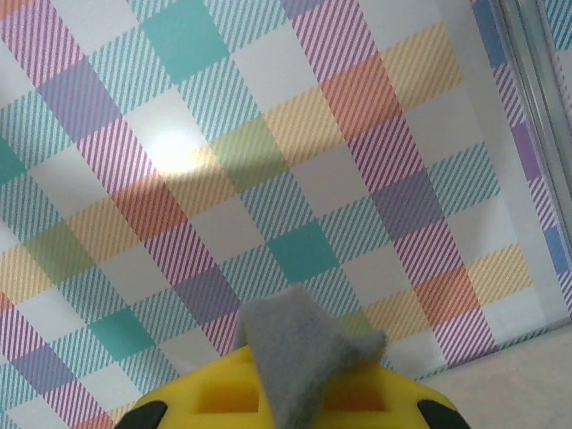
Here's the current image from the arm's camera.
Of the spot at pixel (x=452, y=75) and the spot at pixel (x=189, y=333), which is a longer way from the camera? spot at pixel (x=189, y=333)
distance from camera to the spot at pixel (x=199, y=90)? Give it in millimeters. 533
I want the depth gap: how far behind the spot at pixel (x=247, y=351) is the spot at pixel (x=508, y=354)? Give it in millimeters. 555
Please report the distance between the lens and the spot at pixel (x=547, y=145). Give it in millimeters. 526
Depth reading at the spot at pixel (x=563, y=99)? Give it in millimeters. 498
